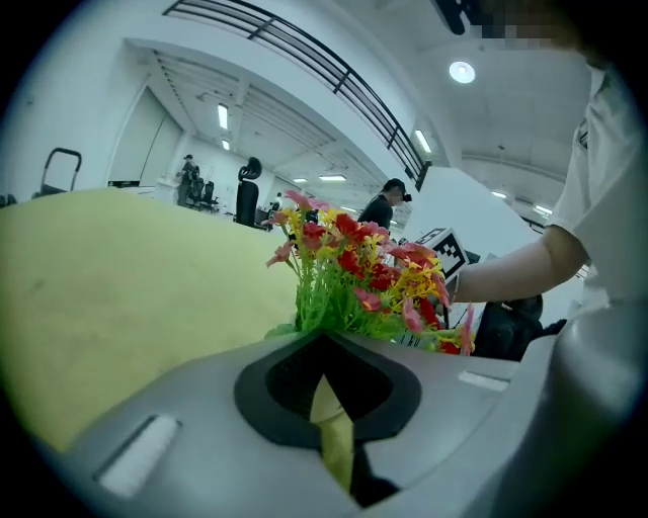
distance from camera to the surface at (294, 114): 219.2 cm
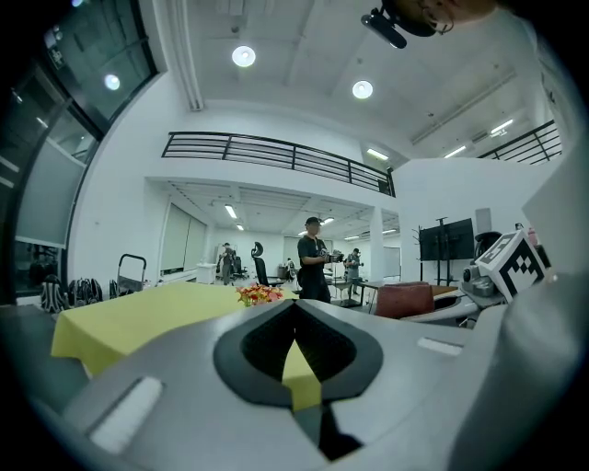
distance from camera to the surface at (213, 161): 241.0 cm
